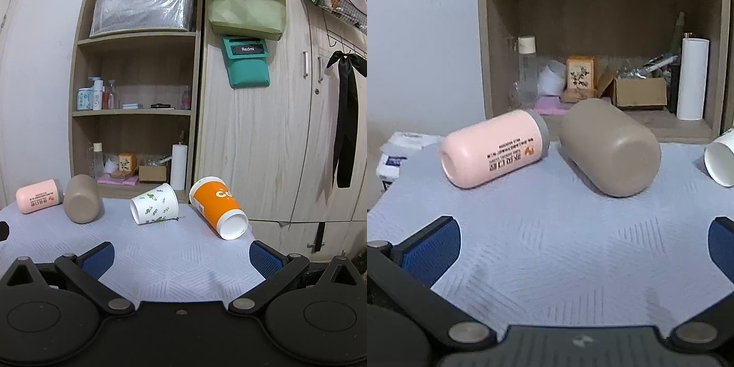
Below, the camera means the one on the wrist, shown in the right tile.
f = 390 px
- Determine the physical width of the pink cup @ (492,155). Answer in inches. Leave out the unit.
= 2.4
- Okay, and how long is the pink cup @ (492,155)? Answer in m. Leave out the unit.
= 0.119
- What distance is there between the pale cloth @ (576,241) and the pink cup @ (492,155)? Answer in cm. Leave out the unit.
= 12.6
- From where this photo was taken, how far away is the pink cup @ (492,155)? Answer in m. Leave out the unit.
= 0.380
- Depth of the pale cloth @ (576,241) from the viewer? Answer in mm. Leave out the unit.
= 312
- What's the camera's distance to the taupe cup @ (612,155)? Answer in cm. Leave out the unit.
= 35.1
